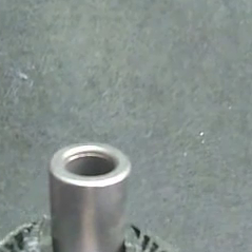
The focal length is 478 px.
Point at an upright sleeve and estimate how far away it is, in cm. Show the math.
Location: (89, 217)
Edge pixels: (51, 222), (124, 222)
Size in pixels = 124 - 51 = 73 px
True size ≈ 1.8 cm
Depth = focal length · true size / size in pixels = 478 · 1.8 / 73 = 11.8 cm
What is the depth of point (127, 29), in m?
0.23
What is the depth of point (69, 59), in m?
0.23
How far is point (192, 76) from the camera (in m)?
0.24
